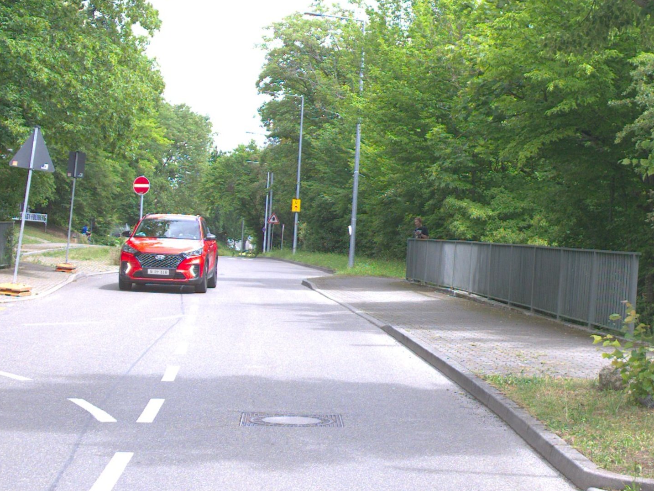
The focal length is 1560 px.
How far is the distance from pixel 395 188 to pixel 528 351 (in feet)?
138

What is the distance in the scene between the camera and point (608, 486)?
8837mm

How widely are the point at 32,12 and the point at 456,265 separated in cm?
1085

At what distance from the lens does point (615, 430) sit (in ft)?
35.7

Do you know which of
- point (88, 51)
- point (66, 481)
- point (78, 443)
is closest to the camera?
point (66, 481)

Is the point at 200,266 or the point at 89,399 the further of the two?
the point at 200,266

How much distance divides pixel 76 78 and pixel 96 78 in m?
0.85

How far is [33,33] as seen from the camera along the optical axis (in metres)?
34.0

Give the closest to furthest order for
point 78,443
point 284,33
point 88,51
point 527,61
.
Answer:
point 78,443 → point 527,61 → point 88,51 → point 284,33

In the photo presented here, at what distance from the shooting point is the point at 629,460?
9567 millimetres

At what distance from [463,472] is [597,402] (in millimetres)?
2768

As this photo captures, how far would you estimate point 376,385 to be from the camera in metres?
14.8

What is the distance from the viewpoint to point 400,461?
1018 centimetres

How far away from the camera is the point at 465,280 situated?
34.1 meters

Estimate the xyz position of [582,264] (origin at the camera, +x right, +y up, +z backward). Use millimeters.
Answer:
(3841, -278, -23513)

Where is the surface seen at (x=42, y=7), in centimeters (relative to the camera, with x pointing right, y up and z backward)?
(-612, 508, -3375)

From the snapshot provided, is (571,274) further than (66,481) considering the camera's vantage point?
Yes

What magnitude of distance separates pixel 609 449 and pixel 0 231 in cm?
2643

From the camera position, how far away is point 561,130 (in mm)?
23111

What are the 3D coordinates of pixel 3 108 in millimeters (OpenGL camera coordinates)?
(-6661, 2815, -32303)

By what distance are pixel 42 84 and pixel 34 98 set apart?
1.96m

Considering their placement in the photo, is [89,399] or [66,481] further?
[89,399]

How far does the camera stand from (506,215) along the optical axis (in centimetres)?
3502
